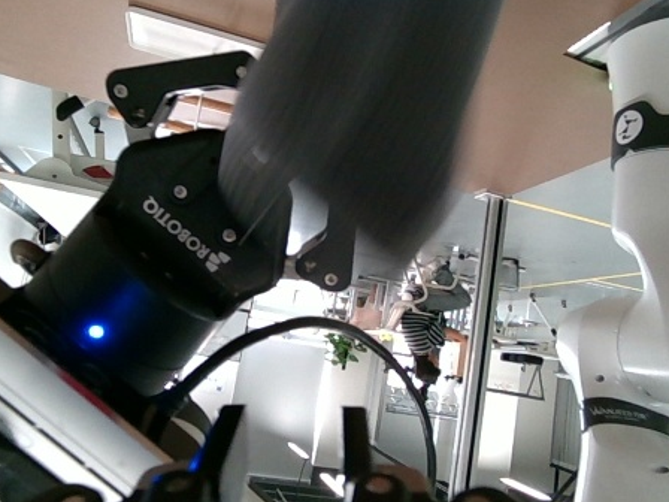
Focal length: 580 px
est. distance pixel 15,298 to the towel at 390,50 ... 177 mm
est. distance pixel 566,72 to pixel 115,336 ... 697 mm
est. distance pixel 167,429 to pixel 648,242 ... 511 mm
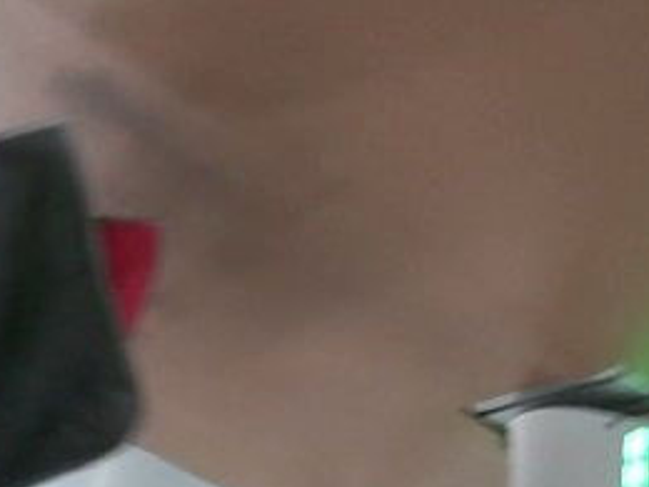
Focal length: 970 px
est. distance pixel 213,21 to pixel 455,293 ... 316 mm
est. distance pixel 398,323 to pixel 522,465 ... 188 mm
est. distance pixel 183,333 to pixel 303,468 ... 320 mm
